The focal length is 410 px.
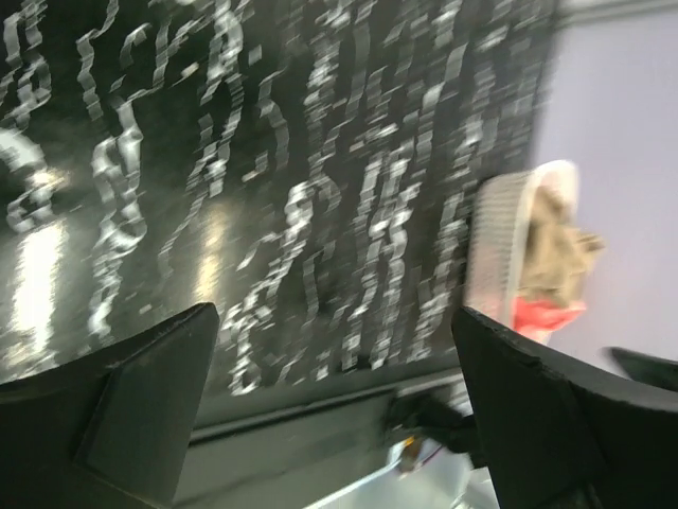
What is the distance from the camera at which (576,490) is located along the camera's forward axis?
7.3 centimetres

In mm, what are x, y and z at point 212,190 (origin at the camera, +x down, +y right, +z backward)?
(-53, -100, -321)

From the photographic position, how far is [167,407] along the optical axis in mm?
106

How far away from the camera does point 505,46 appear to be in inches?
24.70

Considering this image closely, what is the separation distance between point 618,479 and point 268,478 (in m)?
0.43

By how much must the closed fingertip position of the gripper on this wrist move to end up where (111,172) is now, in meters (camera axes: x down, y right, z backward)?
(-0.075, -0.147, -0.118)

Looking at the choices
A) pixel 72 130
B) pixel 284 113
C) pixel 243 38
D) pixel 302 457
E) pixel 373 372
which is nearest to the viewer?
pixel 72 130

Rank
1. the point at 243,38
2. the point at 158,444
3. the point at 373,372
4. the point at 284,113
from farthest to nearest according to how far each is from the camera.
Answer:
the point at 373,372
the point at 284,113
the point at 243,38
the point at 158,444

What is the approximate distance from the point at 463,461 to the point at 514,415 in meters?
0.86

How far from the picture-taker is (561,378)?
8.1 centimetres

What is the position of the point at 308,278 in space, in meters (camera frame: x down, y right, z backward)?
(0.020, -0.032, -0.420)

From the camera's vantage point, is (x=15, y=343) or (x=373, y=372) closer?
(x=15, y=343)

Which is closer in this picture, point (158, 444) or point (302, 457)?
point (158, 444)

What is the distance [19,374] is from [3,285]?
58mm

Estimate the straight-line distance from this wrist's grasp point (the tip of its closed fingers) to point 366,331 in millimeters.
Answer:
369

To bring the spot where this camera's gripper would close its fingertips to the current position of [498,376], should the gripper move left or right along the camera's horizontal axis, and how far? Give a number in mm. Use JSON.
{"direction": "right", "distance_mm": 43}

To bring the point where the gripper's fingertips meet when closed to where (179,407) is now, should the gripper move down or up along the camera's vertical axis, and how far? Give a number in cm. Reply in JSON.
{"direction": "down", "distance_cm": 2.2}

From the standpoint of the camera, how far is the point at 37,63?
0.23m

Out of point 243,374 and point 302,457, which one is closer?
point 243,374

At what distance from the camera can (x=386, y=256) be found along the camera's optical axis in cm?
50.8

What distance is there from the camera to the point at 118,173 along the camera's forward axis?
270mm

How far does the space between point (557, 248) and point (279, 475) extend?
490mm

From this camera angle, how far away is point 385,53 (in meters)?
0.43

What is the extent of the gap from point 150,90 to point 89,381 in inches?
10.00

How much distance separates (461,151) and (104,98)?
0.47m

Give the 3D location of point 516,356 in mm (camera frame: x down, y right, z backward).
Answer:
(23, 42, -97)

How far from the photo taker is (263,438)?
1.363ft
